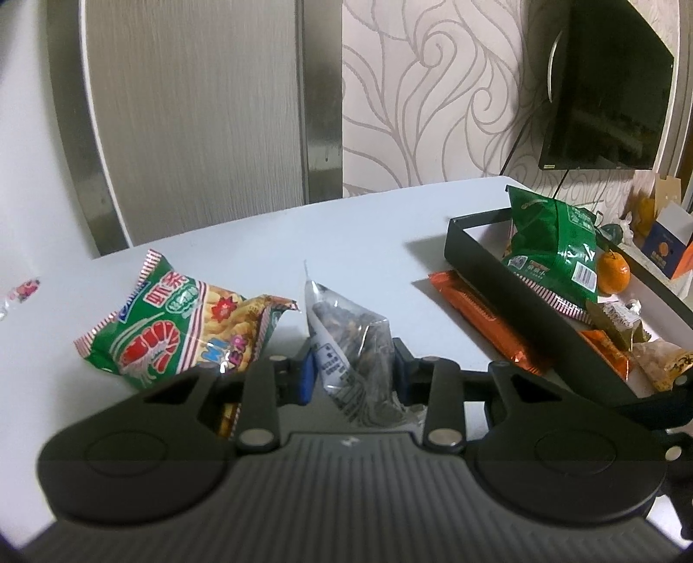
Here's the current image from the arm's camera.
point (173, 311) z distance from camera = 16 cm.
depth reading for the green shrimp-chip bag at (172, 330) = 16 cm.
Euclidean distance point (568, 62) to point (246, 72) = 59 cm.
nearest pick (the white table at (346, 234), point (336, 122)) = The white table at (346, 234).
